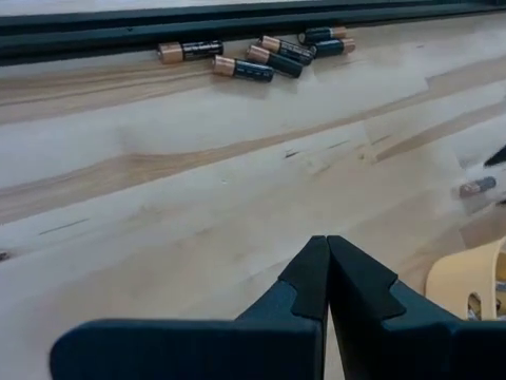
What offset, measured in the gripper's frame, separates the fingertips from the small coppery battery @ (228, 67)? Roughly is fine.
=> 3 inches to the left / 2 inches up / 7 inches forward.
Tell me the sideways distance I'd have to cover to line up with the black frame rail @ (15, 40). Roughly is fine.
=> 7 inches to the left.
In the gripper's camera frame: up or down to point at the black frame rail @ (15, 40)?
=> Up.
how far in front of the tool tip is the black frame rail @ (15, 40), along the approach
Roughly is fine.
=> About 5 inches.
